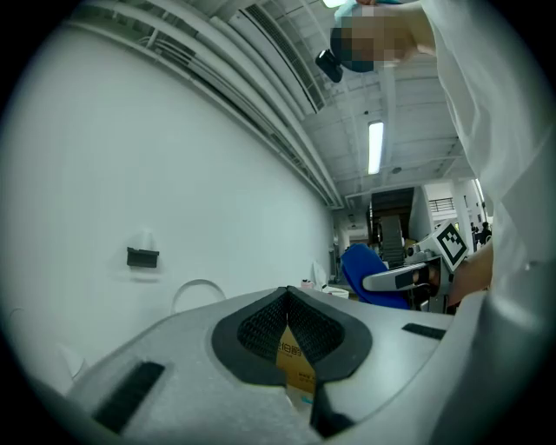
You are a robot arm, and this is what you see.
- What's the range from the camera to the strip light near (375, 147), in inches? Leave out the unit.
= 57.1
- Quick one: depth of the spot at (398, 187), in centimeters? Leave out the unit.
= 254.5
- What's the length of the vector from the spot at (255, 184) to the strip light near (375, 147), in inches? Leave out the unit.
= 67.3
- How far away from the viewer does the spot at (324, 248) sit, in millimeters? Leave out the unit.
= 3092
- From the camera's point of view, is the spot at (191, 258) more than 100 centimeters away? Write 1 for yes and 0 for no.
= 0
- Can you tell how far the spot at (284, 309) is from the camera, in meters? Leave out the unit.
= 0.097
